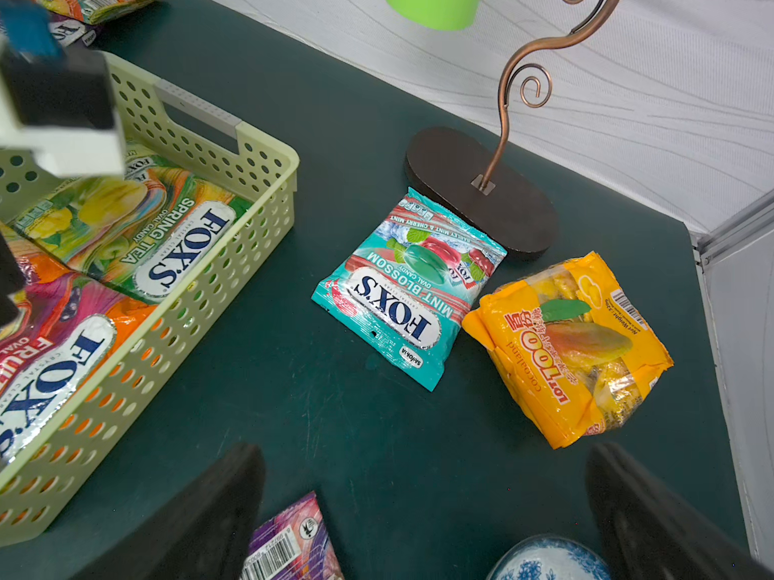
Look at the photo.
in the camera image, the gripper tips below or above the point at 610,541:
Above
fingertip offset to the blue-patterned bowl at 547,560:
Right: 87 mm / down: 188 mm / forward: 65 mm
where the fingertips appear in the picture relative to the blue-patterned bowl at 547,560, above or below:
Above
